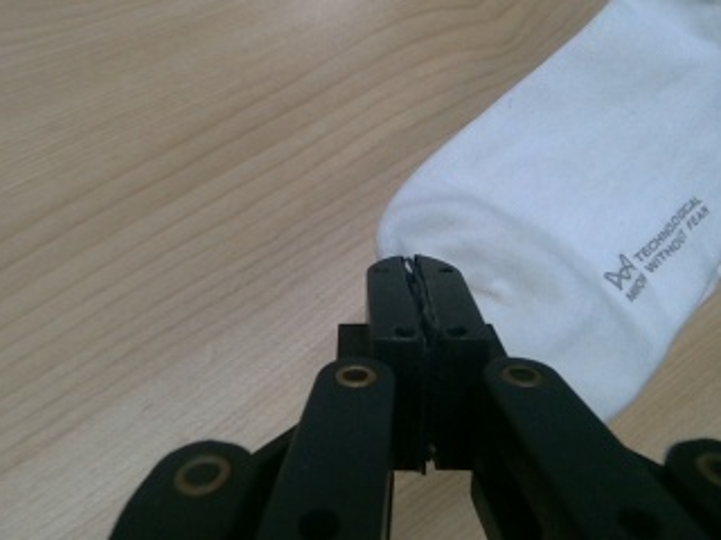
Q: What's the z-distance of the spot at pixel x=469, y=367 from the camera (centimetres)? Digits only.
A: 7.6
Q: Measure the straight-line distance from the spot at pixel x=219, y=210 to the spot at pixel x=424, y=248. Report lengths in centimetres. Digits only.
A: 9.8
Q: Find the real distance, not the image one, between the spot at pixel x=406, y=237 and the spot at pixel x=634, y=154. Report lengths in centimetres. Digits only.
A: 7.3
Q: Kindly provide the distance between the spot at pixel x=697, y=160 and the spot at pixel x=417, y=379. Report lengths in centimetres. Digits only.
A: 11.8
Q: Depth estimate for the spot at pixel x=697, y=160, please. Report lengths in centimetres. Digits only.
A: 14.0
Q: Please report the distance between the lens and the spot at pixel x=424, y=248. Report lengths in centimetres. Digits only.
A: 11.3
